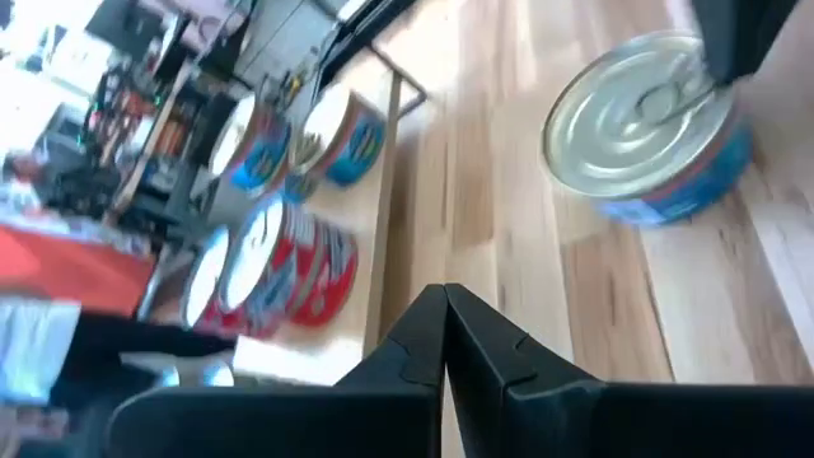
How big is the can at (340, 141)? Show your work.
Real size ≈ 6.9 cm
Edges: (323, 175), (362, 98)
Size in the image = √((362 − 323)² + (175 − 98)²) = 86 px
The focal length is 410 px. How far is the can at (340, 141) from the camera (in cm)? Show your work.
Distance = focal length × real size / size in the image = 410 × 6.9 / 86 = 32.9 cm
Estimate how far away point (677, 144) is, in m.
0.17
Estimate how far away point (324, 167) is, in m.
0.33
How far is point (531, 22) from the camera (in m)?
0.34
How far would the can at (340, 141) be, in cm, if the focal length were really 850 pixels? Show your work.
Distance = focal length × real size / size in the image = 850 × 6.9 / 86 = 68.2 cm
